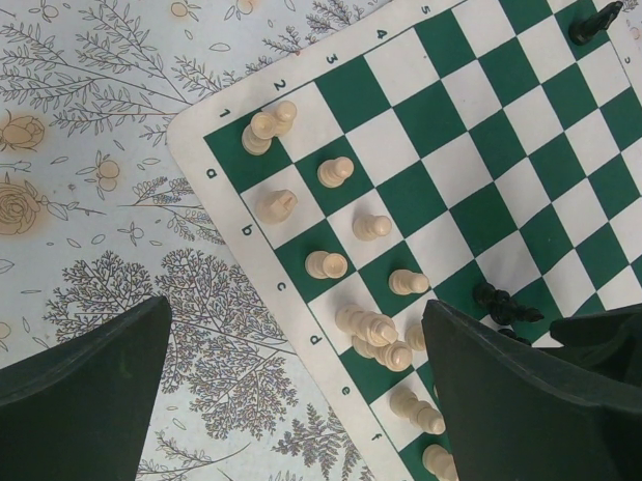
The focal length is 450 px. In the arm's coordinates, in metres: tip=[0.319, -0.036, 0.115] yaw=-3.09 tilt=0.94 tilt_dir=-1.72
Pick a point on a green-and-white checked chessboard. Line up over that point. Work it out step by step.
Green-and-white checked chessboard: pixel (496, 123)
Spot straight below the gripper: (250, 293)
Gap right in the image ≈ 0.163 m
Gap up in the image ≈ 0.112 m
Image right, in the arm's axes = (cos(yaw), sin(yaw)) = (cos(-3.09), sin(-3.09)) = (-0.999, -0.052)
Image up, in the arm's axes = (-sin(yaw), cos(yaw)) = (0.052, -0.999)
Move = gap right × image right + gap up × image up = 0.163 × (-0.999, -0.052) + 0.112 × (0.052, -0.999) = (-0.157, -0.120) m
Target = tip + move = (0.319, -0.036) + (-0.157, -0.120) = (0.162, -0.156) m
Length of the move = √((-0.157)² + (-0.120)²) = 0.198 m
Lined up already (within 0.02 m)? 0.198 ≥ 0.02, so no
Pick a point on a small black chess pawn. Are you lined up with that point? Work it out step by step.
Small black chess pawn: pixel (585, 29)
Spot straight below the gripper: (250, 293)
Gap right in the image ≈ 0.229 m
Gap up in the image ≈ 0.180 m
Image right, in the arm's axes = (cos(yaw), sin(yaw)) = (cos(-3.09), sin(-3.09)) = (-0.999, -0.052)
Image up, in the arm's axes = (-sin(yaw), cos(yaw)) = (0.052, -0.999)
Move = gap right × image right + gap up × image up = 0.229 × (-0.999, -0.052) + 0.180 × (0.052, -0.999) = (-0.219, -0.192) m
Target = tip + move = (0.319, -0.036) + (-0.219, -0.192) = (0.100, -0.228) m
Length of the move = √((-0.219)² + (-0.192)²) = 0.291 m
Lined up (within 0.02 m)? 0.291 ≥ 0.02, so no
